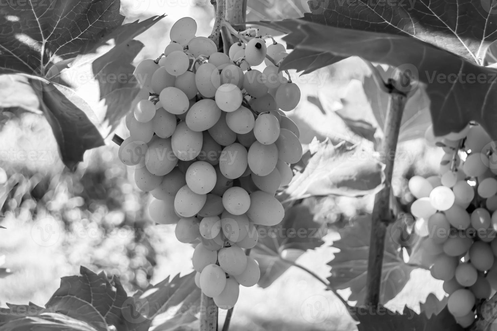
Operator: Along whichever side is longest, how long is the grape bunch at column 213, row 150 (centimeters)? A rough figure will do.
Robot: 18 cm.
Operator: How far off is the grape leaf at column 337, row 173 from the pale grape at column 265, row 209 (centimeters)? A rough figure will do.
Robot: 14 cm.
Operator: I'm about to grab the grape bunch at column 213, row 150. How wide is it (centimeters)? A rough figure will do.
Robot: 12 cm.
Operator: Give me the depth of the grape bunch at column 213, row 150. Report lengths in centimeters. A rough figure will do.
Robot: 42 cm.
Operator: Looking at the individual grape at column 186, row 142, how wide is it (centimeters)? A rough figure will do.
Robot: 2 cm.
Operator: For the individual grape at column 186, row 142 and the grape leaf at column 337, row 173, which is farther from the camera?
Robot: The grape leaf.
